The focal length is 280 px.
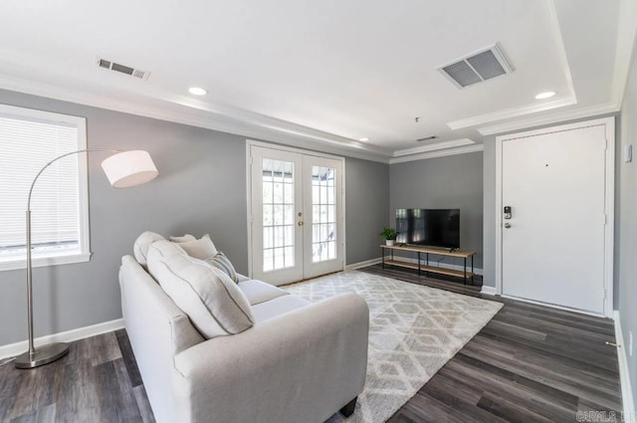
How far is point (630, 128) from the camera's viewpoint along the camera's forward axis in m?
1.99

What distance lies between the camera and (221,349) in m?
1.08

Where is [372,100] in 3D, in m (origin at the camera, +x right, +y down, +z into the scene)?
(0.58, -1.19, 3.02)

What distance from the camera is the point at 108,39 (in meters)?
1.91

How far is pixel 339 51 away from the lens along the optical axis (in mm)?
2062

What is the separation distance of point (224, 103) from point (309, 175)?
1.88m

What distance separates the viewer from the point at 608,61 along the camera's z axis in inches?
82.9

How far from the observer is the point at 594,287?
123 inches

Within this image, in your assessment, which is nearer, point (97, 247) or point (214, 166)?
point (97, 247)

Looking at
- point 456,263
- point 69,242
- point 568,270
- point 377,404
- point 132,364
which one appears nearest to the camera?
point 377,404

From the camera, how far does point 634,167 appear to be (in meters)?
1.68

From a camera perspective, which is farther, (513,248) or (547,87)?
(513,248)

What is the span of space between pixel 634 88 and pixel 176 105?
3.59m

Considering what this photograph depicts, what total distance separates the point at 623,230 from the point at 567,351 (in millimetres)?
1144

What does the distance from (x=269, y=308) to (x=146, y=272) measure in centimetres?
90

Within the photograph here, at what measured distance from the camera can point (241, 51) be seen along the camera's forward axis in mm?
2064

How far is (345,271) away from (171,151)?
11.3ft

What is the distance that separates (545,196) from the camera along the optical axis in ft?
11.1

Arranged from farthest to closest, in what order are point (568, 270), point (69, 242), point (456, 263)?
point (456, 263), point (568, 270), point (69, 242)

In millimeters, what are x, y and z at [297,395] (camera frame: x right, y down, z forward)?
(-97, 838, 1290)

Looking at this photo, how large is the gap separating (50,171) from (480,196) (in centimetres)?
576

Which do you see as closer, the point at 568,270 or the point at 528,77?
the point at 528,77

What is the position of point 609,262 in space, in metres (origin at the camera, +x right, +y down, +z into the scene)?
(3.12, 0.54, 3.04)
